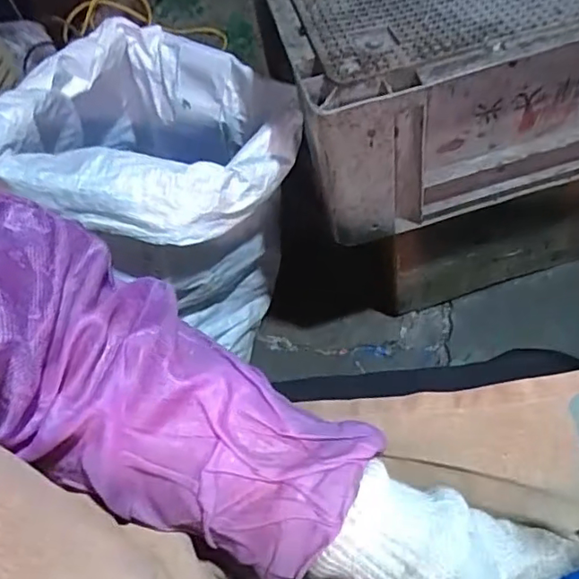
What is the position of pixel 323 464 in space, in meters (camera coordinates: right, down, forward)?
(0.017, 0.082, 0.259)

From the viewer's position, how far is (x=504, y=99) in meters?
0.501

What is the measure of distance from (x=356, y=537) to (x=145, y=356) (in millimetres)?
129

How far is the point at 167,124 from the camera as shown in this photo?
0.792 m

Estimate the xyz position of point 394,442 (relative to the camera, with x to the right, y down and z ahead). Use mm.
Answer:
(59, 84, 302)

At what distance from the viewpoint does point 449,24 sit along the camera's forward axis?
0.478 metres

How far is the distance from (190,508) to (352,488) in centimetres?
7.7

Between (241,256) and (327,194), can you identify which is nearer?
(327,194)

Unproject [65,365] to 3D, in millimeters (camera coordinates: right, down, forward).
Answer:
(-100, 34, 261)

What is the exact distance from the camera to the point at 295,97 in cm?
62.5

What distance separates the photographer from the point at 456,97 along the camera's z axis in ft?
1.600

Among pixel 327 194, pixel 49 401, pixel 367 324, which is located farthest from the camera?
pixel 367 324

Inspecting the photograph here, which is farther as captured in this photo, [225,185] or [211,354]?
[225,185]

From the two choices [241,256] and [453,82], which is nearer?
[453,82]

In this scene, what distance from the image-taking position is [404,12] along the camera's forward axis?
0.509 m

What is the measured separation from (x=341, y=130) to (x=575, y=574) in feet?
1.183

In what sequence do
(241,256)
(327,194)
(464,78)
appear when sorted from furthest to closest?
1. (241,256)
2. (327,194)
3. (464,78)

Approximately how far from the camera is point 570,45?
0.454 meters

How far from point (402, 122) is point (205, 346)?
314 mm

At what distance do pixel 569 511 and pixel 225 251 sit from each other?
0.457 m

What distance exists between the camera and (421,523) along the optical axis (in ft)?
0.841

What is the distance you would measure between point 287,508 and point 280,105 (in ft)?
1.632

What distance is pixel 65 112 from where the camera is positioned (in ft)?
2.340
